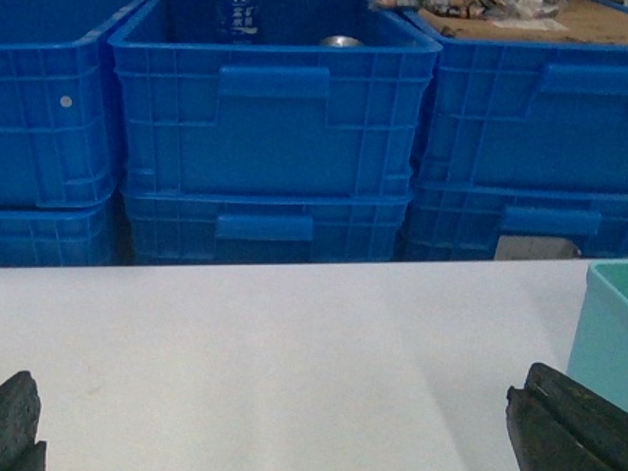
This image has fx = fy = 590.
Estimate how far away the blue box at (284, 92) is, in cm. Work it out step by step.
Actual size ≈ 29.0 cm
Opposite edges: (124, 92), (422, 92)
Size in the image = 422 - 124 = 298 px
Distance from the camera = focal length × actual size / size in the image = 590 × 29.0 / 298 = 57.4 cm
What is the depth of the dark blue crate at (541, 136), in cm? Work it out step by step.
Actual size ≈ 15.8 cm
Opposite edges: (539, 188), (545, 44)
Size in the image = √((545 - 539)² + (188 - 44)²) = 144 px
Distance from the camera = focal length × actual size / size in the image = 590 × 15.8 / 144 = 64.7 cm
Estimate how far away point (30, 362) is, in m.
0.47
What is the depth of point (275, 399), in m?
0.44
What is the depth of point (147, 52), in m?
0.54
